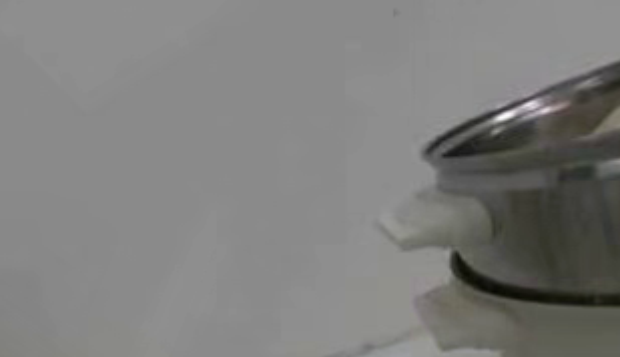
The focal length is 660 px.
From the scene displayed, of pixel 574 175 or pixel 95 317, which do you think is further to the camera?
pixel 95 317

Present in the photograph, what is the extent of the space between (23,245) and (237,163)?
24.7 cm

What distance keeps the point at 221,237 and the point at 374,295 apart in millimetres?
175

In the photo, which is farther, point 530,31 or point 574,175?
point 530,31

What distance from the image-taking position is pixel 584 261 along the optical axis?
0.967 feet

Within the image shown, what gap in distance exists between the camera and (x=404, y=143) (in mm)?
702

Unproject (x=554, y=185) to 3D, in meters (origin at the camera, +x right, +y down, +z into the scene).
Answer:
(0.102, 0.004, 0.293)

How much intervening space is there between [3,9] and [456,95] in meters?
0.47

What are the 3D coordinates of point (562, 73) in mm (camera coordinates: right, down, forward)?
(251, -104, 712)

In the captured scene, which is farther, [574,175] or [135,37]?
[135,37]

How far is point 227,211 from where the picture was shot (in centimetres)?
68.9

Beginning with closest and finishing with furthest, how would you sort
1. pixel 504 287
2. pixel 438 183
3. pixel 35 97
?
pixel 504 287 < pixel 438 183 < pixel 35 97

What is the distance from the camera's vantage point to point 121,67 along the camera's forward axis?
0.66 meters

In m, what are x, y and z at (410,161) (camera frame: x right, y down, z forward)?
(0.101, -0.016, 0.704)

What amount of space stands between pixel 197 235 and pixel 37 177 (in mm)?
180

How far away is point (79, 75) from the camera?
661 mm

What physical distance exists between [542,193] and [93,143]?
493 millimetres

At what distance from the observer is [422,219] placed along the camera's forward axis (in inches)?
13.81

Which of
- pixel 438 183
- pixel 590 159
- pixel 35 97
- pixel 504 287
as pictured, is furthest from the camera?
pixel 35 97

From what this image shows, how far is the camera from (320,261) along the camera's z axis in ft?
2.31

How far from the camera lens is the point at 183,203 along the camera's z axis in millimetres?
683

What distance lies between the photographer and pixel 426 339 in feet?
2.29

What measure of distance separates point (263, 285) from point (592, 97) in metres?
0.36
